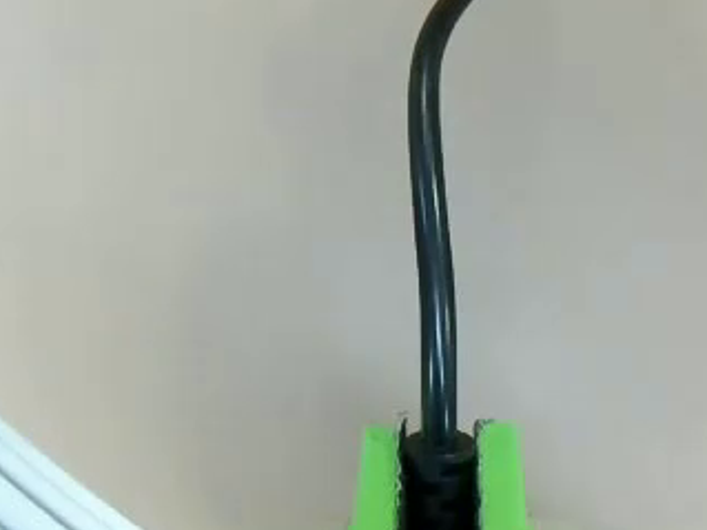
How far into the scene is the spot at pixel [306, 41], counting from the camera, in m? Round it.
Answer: 0.32 m.
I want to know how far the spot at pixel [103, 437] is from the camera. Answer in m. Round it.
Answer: 0.31 m.
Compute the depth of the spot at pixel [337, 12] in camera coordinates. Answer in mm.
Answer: 321 mm.
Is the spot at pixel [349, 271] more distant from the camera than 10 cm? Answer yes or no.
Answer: Yes.
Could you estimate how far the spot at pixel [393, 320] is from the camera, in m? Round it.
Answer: 0.30 m.
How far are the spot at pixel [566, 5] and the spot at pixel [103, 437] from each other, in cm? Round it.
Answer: 26 cm.
